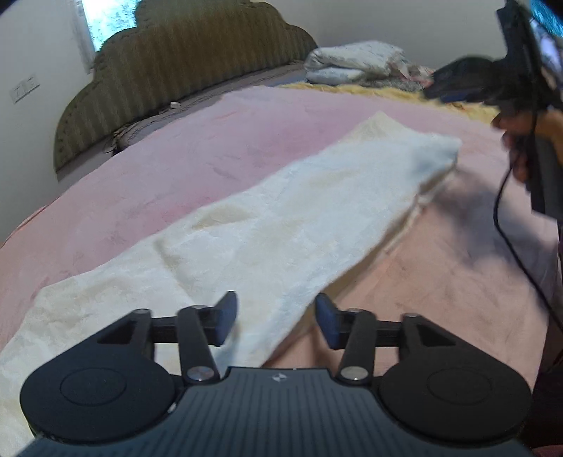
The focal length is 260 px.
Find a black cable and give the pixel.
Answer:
(497, 218)

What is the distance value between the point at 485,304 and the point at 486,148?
31.6 centimetres

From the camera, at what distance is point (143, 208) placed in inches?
13.35

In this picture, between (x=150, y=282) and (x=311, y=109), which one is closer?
(x=150, y=282)

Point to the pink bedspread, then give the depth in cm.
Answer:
(175, 158), 45.9 cm

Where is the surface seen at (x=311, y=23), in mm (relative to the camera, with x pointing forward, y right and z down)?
(1656, 269, -1789)

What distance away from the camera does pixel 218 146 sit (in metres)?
0.455

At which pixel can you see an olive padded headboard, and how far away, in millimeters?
[175,70], 1211 millimeters

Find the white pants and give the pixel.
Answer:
(298,210)

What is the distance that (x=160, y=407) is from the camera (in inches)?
1.84

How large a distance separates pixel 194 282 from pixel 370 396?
19.0 cm

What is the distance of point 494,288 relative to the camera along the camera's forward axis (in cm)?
15.5

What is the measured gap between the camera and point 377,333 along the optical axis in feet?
0.286

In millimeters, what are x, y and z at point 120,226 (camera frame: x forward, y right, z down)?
(318, -221, -14)

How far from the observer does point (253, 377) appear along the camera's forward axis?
61 mm

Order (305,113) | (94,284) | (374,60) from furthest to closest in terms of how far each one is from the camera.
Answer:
(374,60) > (305,113) > (94,284)

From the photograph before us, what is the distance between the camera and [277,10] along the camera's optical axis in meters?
1.410

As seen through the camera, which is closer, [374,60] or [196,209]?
[196,209]

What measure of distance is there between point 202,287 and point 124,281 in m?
0.096

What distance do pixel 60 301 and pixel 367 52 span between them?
1.173 metres

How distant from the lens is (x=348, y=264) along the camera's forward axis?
0.589 ft
